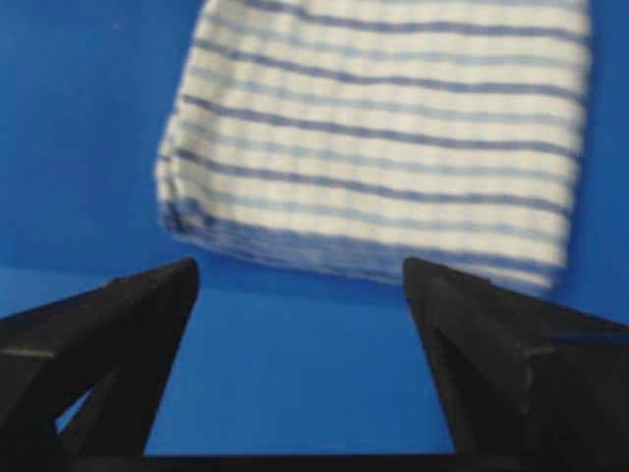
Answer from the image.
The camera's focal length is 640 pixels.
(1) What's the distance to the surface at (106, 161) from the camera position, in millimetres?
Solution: The camera is 296 mm from the surface at (106, 161).
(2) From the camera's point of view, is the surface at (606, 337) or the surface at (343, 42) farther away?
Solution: the surface at (343, 42)
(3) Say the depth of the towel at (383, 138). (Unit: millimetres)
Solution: Roughly 290 mm from the viewpoint.
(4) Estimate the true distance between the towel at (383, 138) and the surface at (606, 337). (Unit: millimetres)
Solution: I get 209 mm.
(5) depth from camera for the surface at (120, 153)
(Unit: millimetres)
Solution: The depth is 297 mm.
